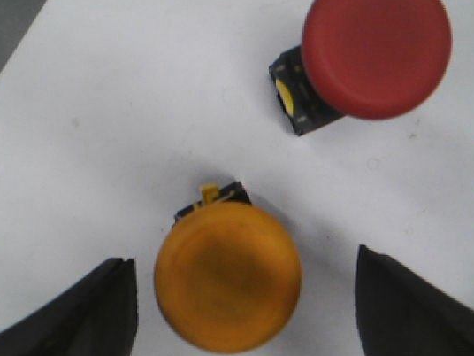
The width of the yellow button @ column 228, row 270 is 3.8cm.
The distance from the camera to the yellow button @ column 228, row 270 comes out to 11.1cm.
From the viewpoint of this photo, the red button @ column 378, row 46 is 11.2cm away.
